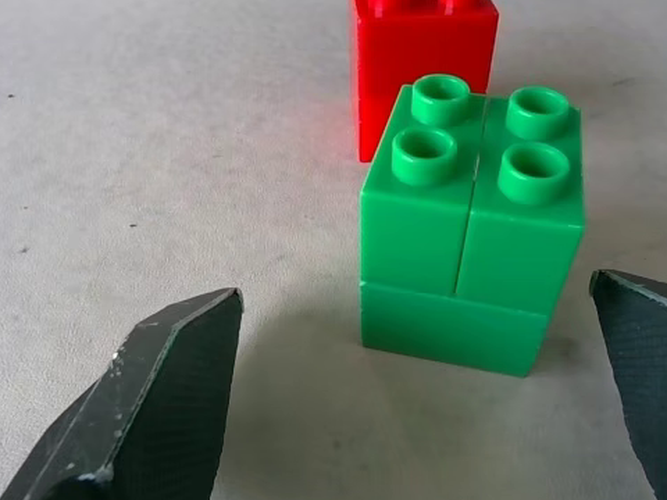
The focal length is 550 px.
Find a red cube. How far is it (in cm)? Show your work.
Position in the image: (425, 20)
Edge pixels: (352, 56), (493, 53)
Size in the image = √((493 − 352)² + (56 − 53)²) = 141 px
True size ≈ 3.3 cm
Distance = focal length × true size ÷ size in the image = 550 × 3.3 ÷ 141 = 12.9 cm
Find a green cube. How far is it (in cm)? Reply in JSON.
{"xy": [527, 209], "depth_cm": 7.8}
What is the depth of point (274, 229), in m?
0.126
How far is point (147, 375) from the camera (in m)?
0.066
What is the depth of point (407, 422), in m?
0.094
